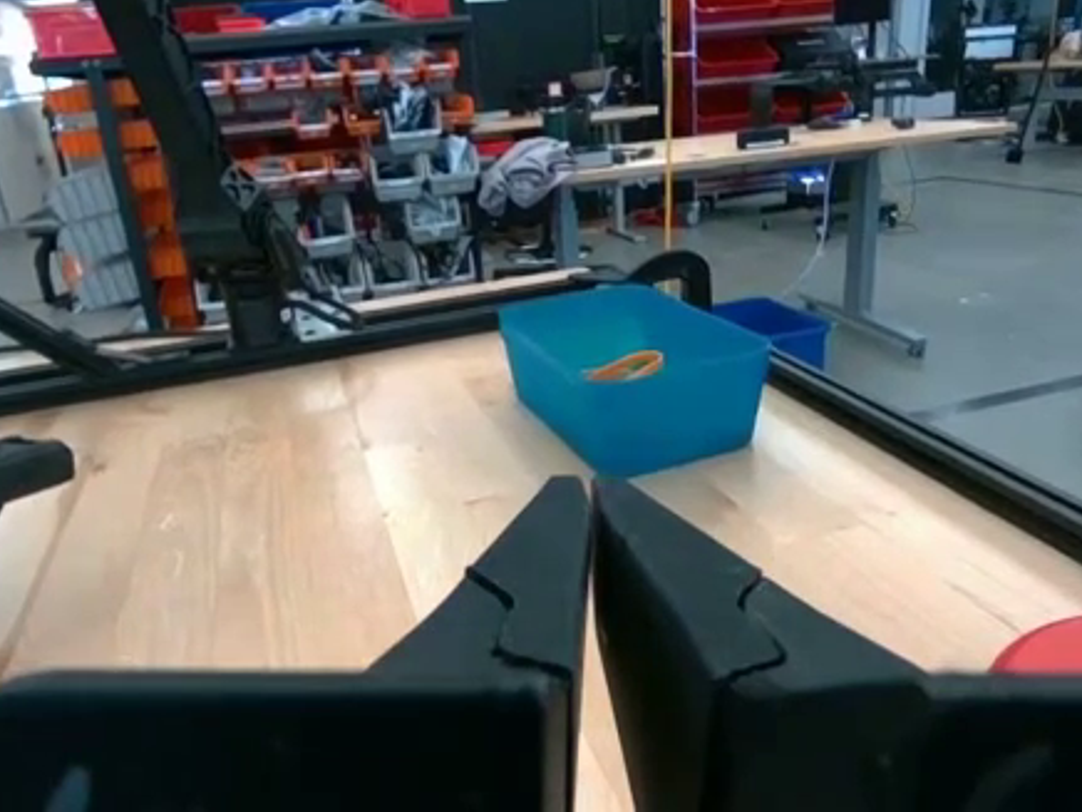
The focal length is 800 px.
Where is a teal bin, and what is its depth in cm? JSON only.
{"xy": [643, 425], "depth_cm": 47.7}
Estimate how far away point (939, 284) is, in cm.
351.7
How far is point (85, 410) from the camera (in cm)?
67.3
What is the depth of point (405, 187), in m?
2.24
